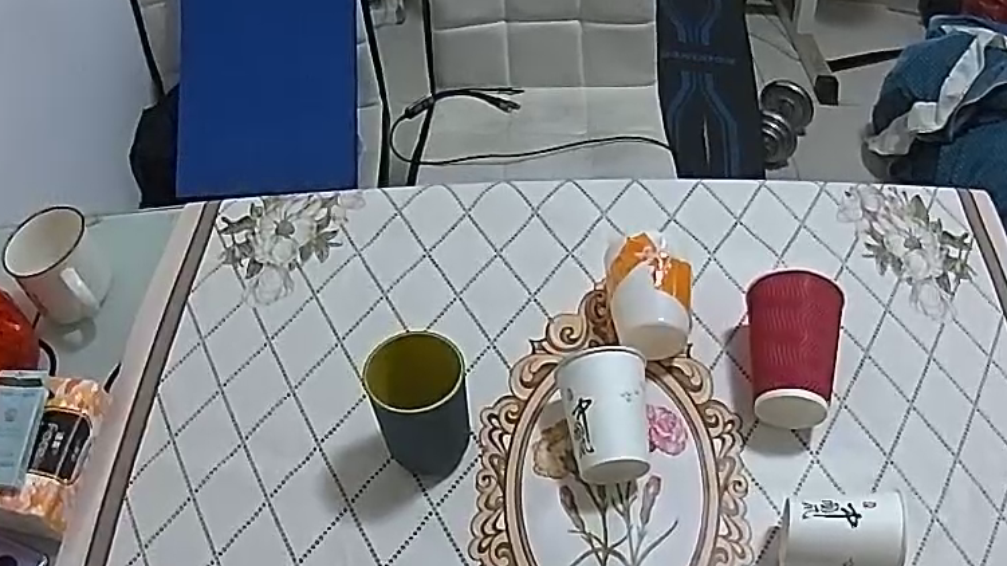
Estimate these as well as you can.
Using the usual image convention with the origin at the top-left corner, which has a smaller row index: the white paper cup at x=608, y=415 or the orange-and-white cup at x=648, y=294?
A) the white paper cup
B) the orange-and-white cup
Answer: B
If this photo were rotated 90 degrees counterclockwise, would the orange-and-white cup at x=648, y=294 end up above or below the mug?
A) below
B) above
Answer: B
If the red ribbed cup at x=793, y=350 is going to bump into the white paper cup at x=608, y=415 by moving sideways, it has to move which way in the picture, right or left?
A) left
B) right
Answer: A
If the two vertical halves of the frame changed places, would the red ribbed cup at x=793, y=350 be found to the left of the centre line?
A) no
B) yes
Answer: B
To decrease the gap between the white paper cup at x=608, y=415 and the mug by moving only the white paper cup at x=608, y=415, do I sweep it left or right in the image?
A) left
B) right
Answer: A
